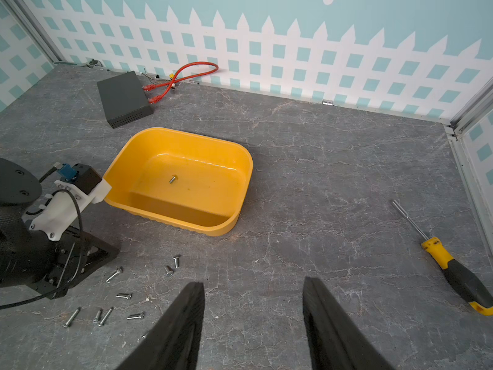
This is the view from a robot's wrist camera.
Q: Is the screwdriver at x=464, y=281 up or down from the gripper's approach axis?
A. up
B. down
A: B
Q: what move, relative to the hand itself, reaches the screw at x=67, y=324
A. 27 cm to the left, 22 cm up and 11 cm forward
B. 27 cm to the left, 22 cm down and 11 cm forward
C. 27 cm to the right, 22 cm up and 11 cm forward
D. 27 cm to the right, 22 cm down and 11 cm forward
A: B
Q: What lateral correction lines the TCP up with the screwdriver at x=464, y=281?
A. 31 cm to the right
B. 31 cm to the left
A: A
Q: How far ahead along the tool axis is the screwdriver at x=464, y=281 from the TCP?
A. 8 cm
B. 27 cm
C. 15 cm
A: C
